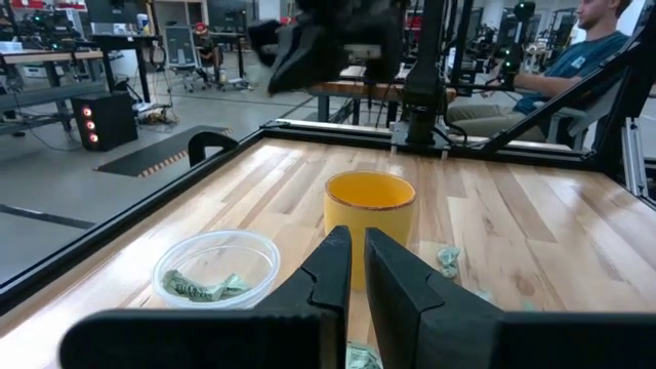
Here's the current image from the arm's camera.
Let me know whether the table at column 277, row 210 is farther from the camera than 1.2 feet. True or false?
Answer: True.
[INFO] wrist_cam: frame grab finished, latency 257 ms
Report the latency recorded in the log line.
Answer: The recorded latency is 257 ms.
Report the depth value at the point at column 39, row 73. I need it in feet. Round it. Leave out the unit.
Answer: 11
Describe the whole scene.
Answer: A black two-fingered gripper reaches over a wooden tabletop that holds a yellow cup, a clear round plastic container and some crumpled green-and-white pieces that look like paper money. Another dark robot arm hangs over the far side of the table. Behind it is a large workshop-like room with desks, equipment and seated people.
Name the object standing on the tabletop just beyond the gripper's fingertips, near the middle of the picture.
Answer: A yellow cup
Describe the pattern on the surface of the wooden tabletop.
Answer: It is made of wooden strips joined side by side, in varying light and darker brown tones.
